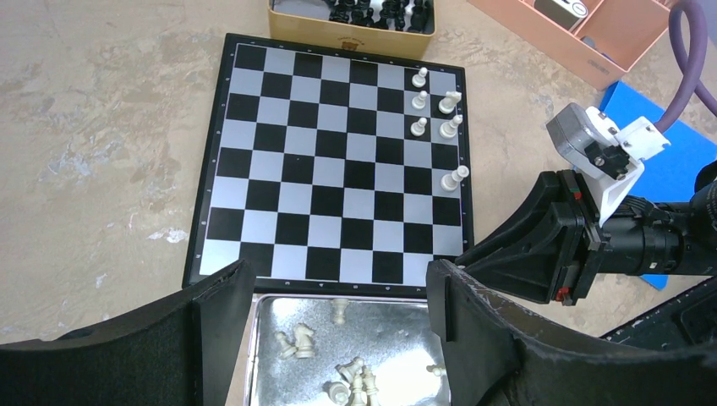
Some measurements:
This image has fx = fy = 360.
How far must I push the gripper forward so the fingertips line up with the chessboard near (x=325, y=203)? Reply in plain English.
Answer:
Along the gripper's pointing direction, the chessboard lies ahead of the fingertips by 16.9 cm.
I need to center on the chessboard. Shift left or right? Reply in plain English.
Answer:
Relative to my fingers, the chessboard is on my left.
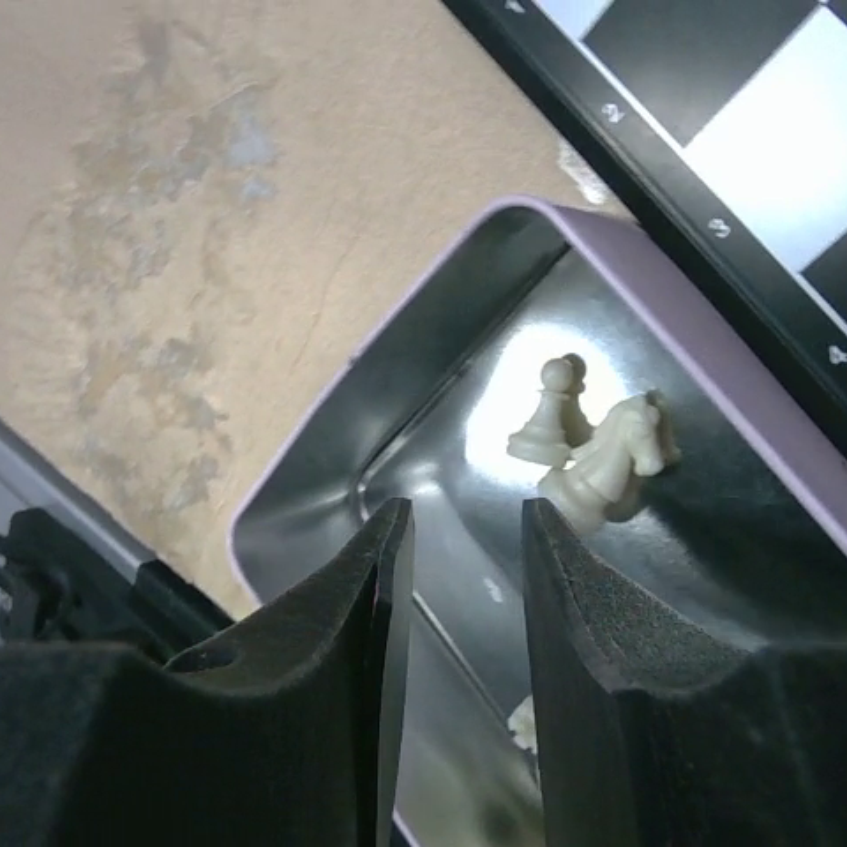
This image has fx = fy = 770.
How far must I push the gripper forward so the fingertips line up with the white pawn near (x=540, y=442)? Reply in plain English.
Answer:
Along the gripper's pointing direction, the white pawn near (x=540, y=442) lies ahead of the fingertips by 2.8 cm.
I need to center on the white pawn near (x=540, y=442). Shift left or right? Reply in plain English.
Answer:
Relative to my fingers, the white pawn near (x=540, y=442) is on my right.
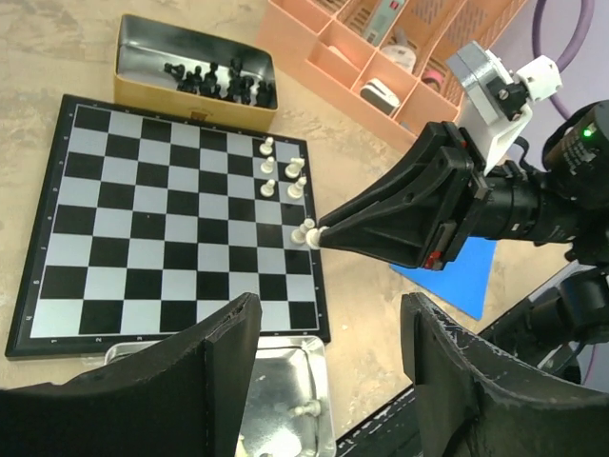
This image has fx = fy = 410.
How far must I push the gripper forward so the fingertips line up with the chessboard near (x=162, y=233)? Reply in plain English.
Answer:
Along the gripper's pointing direction, the chessboard lies ahead of the fingertips by 20.0 cm.
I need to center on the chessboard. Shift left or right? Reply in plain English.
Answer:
Relative to my fingers, the chessboard is on my left.
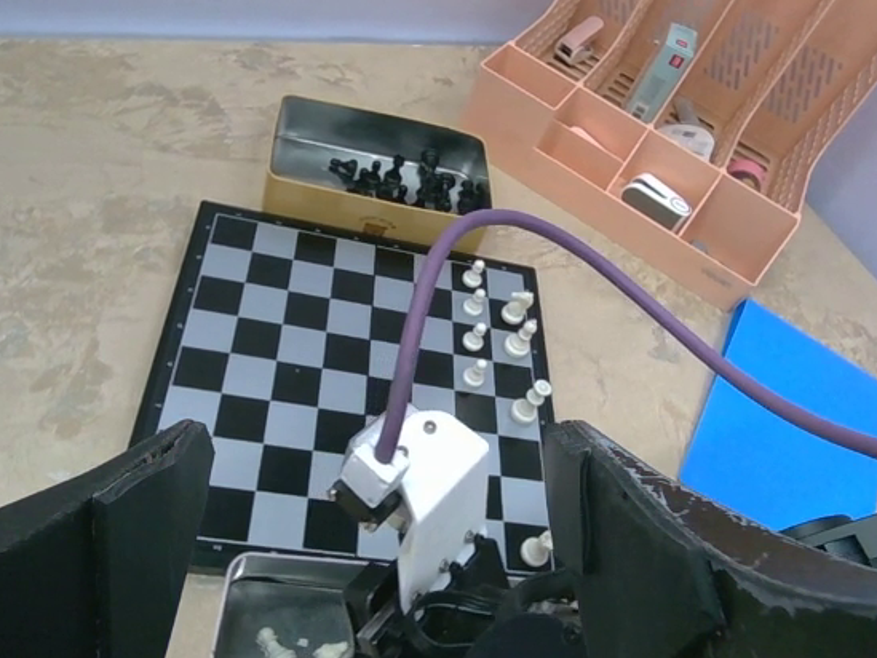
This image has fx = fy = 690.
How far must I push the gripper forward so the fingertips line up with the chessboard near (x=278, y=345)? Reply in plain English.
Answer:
Along the gripper's pointing direction, the chessboard lies ahead of the fingertips by 22.7 cm.
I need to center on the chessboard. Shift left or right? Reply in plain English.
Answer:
Relative to my fingers, the chessboard is on my left.
